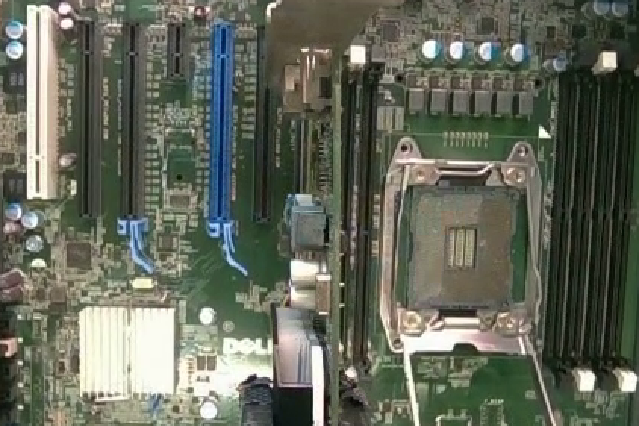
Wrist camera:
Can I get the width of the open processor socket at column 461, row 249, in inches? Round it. about 3 in
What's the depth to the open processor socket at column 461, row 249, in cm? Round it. about 29 cm
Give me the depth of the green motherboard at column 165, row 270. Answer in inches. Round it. about 11 in
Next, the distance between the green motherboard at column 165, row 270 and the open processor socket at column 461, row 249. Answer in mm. about 141 mm
